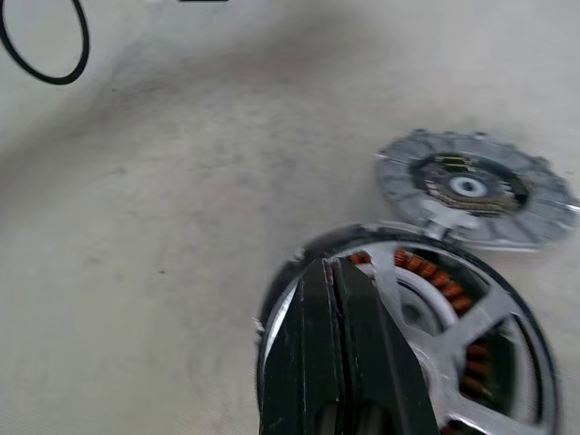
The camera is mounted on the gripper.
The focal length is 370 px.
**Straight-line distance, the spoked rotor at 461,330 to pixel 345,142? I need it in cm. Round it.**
roughly 13 centimetres

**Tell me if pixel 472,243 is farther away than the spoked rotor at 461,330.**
yep

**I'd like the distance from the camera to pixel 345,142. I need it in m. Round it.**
roughly 0.22 metres

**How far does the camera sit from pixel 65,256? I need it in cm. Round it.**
roughly 20 centimetres

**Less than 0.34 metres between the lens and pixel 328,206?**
yep

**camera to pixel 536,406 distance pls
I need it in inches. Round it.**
roughly 4 inches

